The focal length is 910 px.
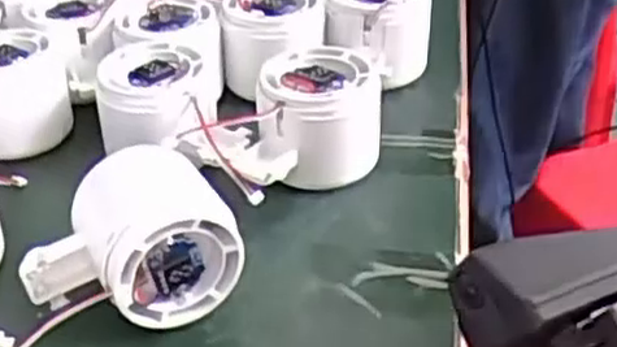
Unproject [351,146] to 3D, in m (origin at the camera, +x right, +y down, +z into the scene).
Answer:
(0.020, -0.013, 0.431)

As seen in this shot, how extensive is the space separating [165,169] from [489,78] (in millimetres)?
509

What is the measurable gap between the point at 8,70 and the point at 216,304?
174 millimetres

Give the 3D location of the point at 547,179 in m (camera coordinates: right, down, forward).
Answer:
(0.256, 0.008, 1.010)

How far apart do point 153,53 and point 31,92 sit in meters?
0.07

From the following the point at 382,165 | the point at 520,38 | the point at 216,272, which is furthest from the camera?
the point at 520,38

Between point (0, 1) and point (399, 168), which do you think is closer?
point (399, 168)

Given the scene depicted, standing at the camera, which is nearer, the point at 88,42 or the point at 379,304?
the point at 379,304

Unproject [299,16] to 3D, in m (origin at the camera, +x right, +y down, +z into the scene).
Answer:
(-0.005, -0.085, 0.496)

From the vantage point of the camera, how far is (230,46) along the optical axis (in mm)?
494

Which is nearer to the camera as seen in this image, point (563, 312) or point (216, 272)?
point (563, 312)

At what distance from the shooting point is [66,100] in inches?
18.83

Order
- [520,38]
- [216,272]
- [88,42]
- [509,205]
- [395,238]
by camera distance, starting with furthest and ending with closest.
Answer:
[509,205], [520,38], [88,42], [395,238], [216,272]

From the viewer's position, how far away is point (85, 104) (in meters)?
0.48

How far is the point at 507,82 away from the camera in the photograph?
33.01 inches

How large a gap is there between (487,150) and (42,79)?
0.51m

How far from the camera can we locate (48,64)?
467 millimetres

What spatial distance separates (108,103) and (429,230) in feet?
0.53

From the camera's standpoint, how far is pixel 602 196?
105.0cm

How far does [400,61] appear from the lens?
19.89 inches

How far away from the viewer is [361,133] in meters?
0.43

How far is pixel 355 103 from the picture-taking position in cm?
42.0

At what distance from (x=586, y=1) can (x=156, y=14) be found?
0.48m
